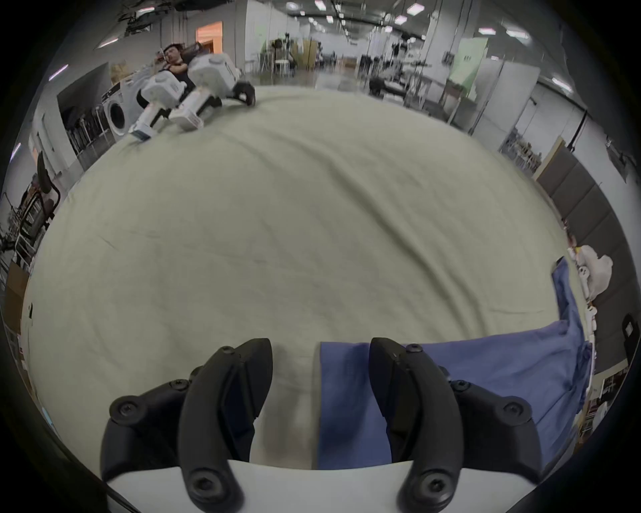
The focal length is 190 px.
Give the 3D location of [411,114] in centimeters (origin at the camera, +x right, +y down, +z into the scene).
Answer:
(29.4, -46.1, 45.3)

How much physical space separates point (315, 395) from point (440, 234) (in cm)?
18.0

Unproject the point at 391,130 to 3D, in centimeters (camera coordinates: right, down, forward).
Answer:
(14.4, -25.7, 31.4)

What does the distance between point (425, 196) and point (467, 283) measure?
0.116 metres

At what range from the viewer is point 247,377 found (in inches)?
2.85

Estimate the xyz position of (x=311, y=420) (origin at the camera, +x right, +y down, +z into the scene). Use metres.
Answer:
(-0.005, 0.095, 0.083)

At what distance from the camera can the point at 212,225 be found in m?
0.146

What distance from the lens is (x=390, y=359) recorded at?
81 millimetres

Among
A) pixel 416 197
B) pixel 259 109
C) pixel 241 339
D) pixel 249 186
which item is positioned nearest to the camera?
pixel 241 339

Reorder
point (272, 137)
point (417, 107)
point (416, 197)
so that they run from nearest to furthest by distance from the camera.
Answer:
point (416, 197) < point (272, 137) < point (417, 107)

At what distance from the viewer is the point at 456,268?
15.0 cm

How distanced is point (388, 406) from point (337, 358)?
0.043 metres

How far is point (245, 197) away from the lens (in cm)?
16.6

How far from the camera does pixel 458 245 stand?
0.542 ft

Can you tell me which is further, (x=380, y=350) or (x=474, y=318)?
(x=474, y=318)

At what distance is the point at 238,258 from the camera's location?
132 mm

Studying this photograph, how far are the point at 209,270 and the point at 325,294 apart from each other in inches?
3.41

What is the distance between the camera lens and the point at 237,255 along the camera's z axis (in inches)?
5.24

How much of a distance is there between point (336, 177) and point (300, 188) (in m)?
0.044

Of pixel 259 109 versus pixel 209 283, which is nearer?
pixel 209 283

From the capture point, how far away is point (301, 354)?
103 mm

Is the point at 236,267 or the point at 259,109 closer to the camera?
the point at 236,267

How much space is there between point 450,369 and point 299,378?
116 millimetres
